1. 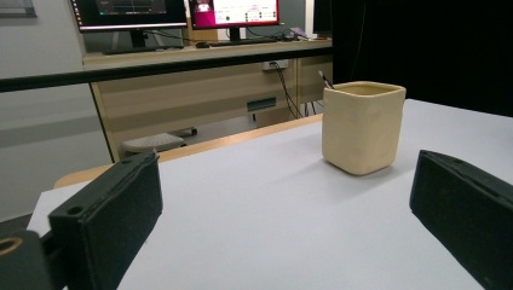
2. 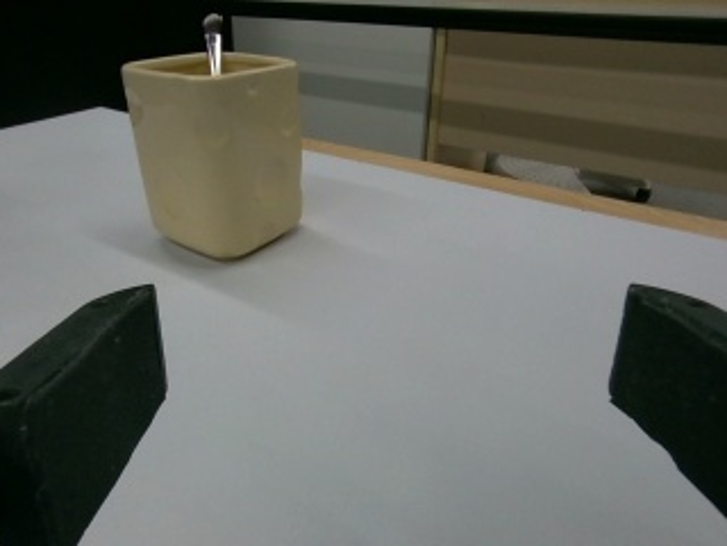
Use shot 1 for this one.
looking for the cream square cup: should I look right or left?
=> right
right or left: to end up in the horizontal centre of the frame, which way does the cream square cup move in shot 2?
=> right
